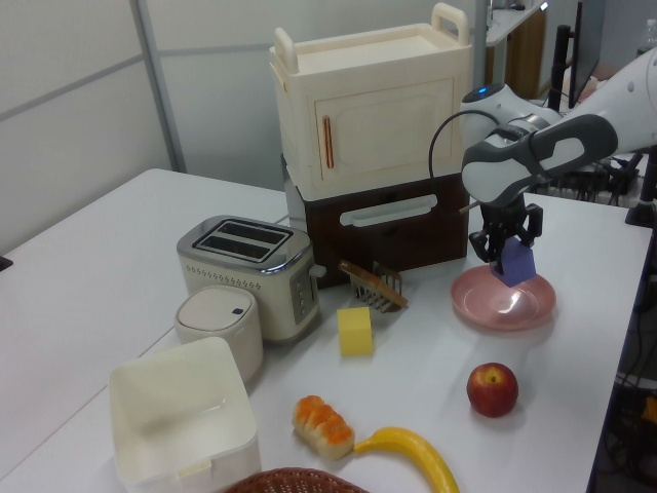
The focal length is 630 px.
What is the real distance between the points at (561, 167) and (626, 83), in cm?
12.8
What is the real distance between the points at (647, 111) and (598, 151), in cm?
7.0
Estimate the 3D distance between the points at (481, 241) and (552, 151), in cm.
33.4
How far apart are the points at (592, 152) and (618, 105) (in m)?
0.062
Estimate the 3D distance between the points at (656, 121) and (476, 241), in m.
0.435
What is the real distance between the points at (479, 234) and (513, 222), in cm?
6.5
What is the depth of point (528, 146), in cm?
82.4
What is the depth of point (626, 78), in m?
0.727
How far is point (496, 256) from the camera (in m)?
1.139
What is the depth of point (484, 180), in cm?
89.9
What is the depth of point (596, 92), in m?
0.762
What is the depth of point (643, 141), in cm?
73.9
